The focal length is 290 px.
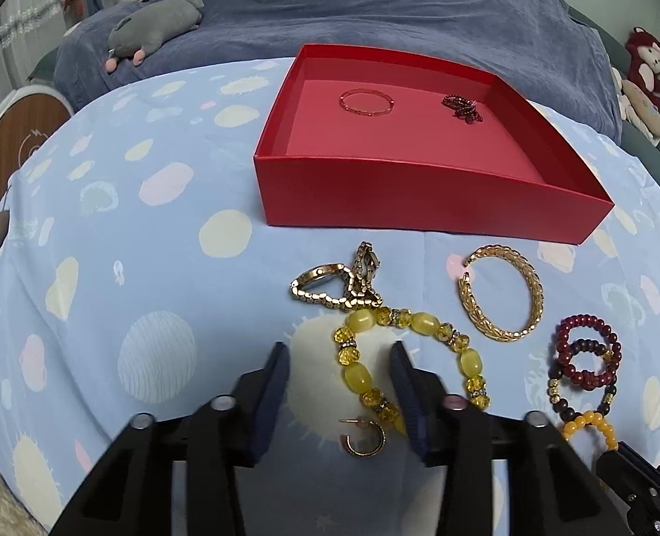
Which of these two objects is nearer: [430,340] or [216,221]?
[430,340]

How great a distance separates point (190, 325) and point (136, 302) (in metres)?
0.041

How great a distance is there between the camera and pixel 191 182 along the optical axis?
0.186 metres

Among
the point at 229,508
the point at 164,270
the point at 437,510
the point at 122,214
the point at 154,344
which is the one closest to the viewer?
the point at 229,508

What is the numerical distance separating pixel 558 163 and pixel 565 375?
18.5 cm

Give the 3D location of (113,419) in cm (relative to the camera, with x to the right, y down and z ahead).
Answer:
(-10.9, 7.4, 9.8)

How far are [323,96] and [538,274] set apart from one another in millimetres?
256

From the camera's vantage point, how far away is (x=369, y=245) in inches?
5.74

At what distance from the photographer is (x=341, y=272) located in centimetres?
13.8

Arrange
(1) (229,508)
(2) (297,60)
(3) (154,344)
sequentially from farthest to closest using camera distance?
(2) (297,60) > (3) (154,344) > (1) (229,508)

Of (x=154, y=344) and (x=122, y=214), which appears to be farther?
(x=122, y=214)

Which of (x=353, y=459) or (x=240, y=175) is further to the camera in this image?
(x=240, y=175)

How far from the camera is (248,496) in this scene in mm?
88

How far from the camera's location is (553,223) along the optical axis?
0.490 feet

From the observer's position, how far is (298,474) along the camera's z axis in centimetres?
9.6

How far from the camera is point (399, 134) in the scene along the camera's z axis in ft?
0.739

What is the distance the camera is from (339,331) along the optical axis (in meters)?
0.128

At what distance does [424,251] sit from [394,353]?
0.069 metres

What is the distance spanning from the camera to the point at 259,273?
14.7 cm

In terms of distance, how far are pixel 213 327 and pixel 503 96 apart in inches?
14.52

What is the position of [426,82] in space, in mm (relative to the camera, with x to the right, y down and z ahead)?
(114, -225, 282)

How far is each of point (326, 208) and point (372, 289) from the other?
0.050 m

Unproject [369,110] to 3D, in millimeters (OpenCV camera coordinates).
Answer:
(38, -153, 248)
